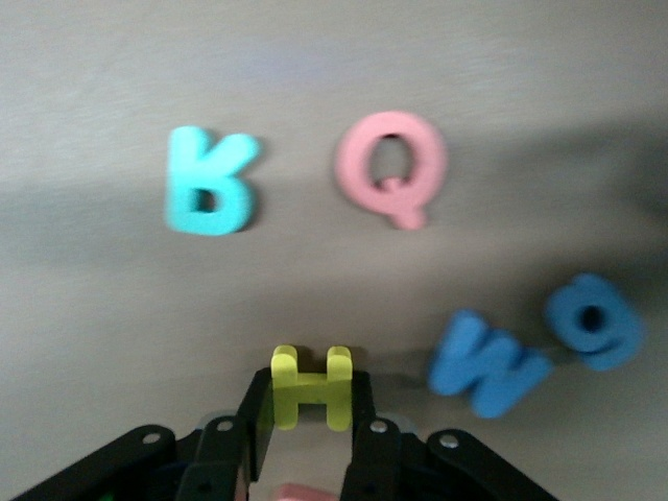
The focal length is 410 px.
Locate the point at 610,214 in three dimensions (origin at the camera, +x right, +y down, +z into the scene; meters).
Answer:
(0.093, -0.014, 0.137)

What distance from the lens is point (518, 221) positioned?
13.8 cm

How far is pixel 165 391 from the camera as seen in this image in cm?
15.6

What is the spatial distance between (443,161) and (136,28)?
106 millimetres

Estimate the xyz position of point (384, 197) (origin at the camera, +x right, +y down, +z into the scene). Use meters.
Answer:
(0.015, -0.018, 0.128)

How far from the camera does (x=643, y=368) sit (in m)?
0.15

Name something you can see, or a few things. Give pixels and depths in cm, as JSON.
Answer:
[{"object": "teal letter", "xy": [209, 181], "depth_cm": 12.8}, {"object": "rounded blue letter", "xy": [595, 321], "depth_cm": 14.1}]

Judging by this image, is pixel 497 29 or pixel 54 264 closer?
pixel 497 29

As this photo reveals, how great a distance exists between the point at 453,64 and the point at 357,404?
0.11 metres

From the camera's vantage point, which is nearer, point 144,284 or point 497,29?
point 497,29

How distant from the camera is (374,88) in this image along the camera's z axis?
0.13 metres

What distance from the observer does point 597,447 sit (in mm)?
159

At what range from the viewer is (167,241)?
14.2cm

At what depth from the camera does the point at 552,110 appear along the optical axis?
0.423 feet

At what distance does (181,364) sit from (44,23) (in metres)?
0.12

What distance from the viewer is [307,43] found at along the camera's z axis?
0.412 ft
